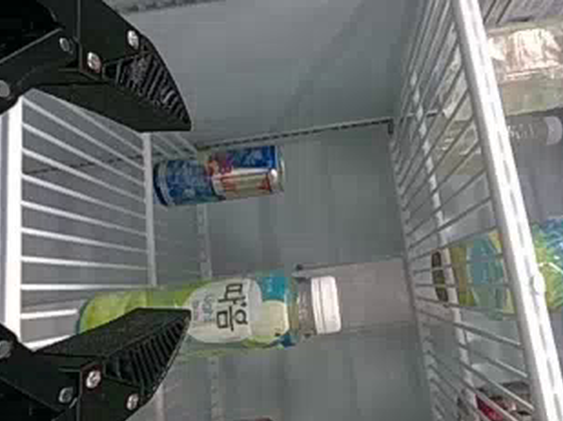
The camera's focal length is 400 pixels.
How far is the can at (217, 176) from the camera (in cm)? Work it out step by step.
Physical size ~ 13.5 cm
Endpoints: (153, 185), (283, 168)
Apparent size = sqrt((283 - 153)**2 + (185 - 168)**2) = 131 px
Distance from the camera = focal length * physical size / apparent size = 400 * 13.5 / 131 = 41.2 cm
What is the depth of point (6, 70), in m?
0.100
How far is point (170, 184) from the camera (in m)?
0.406
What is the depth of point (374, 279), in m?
0.536
